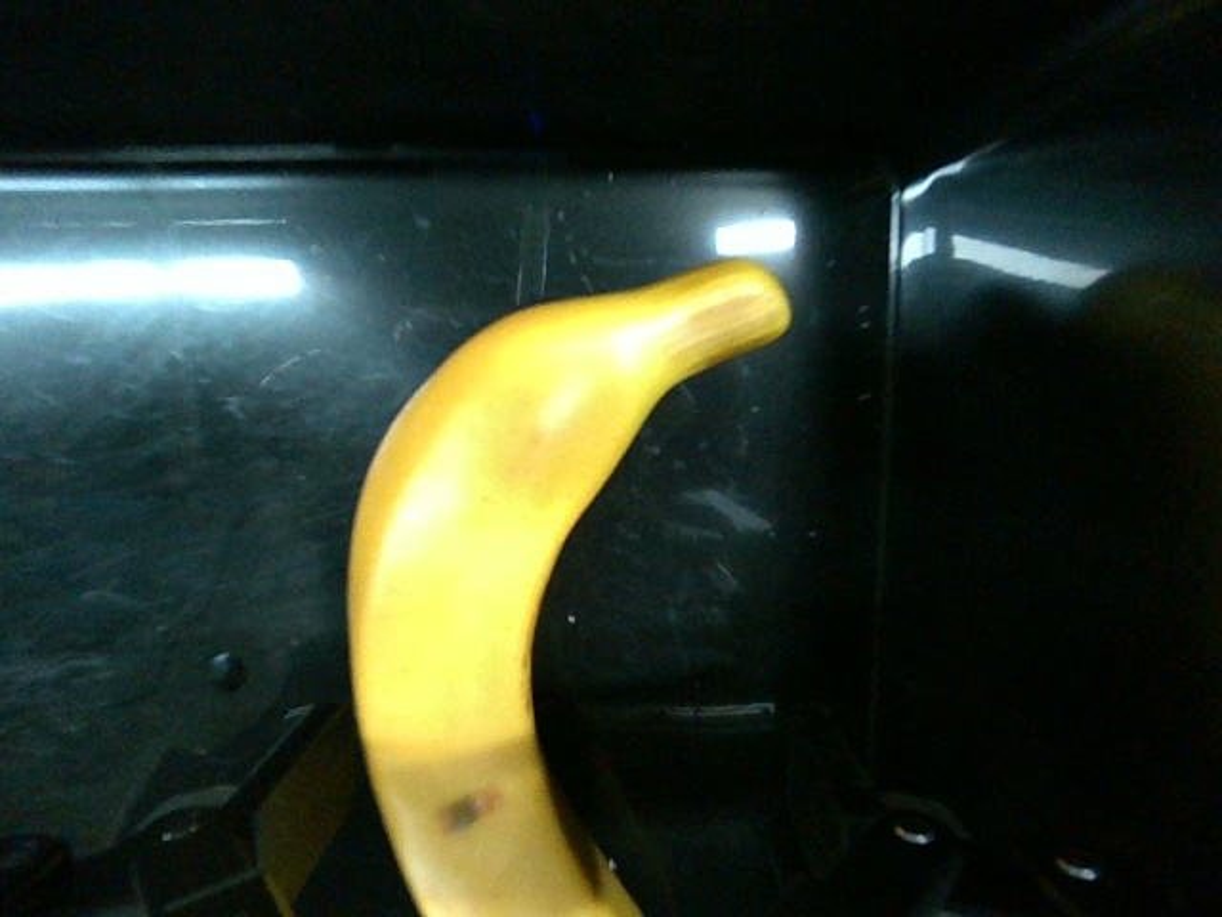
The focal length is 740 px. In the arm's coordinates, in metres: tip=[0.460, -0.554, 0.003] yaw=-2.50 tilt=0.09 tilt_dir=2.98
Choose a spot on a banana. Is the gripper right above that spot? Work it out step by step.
Banana: at (499, 453)
Spot straight below the gripper: (570, 746)
Gap right in the image ≈ -0.010 m
Gap up in the image ≈ 0.071 m
Image right, in the arm's axes = (cos(yaw), sin(yaw)) = (cos(-2.50), sin(-2.50)) = (-0.801, -0.598)
Image up, in the arm's axes = (-sin(yaw), cos(yaw)) = (0.598, -0.801)
Move = gap right · image right + gap up · image up = -0.010 · (-0.801, -0.598) + 0.071 · (0.598, -0.801) = (0.050, -0.051) m
New position = tip + move = (0.460, -0.554) + (0.050, -0.051) = (0.510, -0.605) m
Length of the move = √(0.050² + (-0.051)²) = 0.071 m
Lined up (within 0.02 m)? 0.071 ≥ 0.02, so no
